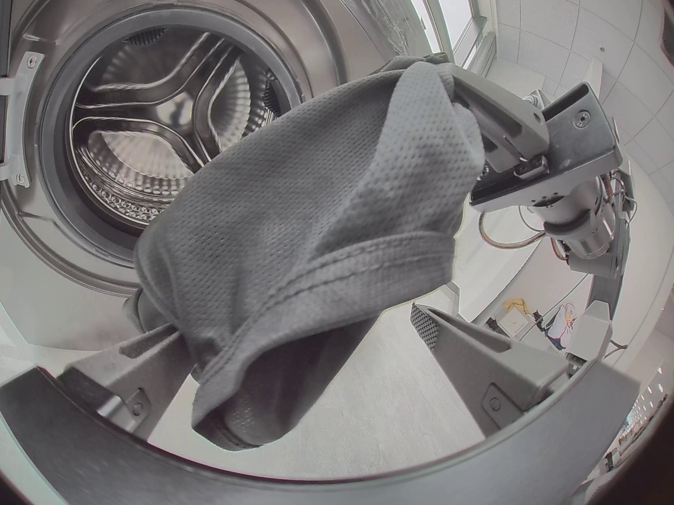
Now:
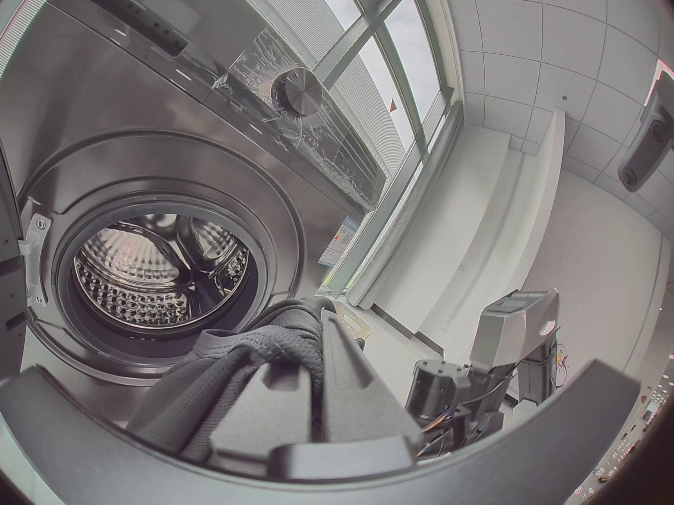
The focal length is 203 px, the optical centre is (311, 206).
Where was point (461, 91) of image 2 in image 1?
[495, 21]
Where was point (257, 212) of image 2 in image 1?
[295, 43]
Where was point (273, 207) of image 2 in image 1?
[314, 42]
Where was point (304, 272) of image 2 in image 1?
hidden
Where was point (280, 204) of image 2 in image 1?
[323, 40]
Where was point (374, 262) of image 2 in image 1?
hidden
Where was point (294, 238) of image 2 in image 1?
hidden
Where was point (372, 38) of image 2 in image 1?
out of view
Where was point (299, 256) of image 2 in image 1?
hidden
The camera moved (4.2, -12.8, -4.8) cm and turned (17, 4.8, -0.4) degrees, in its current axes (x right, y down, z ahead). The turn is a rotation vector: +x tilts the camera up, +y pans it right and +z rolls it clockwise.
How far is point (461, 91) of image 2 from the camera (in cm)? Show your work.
In image 1: (495, 21)
Lens distortion: too large to triangulate
Depth by eye ≈ 192.3 cm
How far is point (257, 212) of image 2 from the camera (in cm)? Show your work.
In image 1: (295, 43)
Lens distortion: too large to triangulate
Depth by eye ≈ 28.2 cm
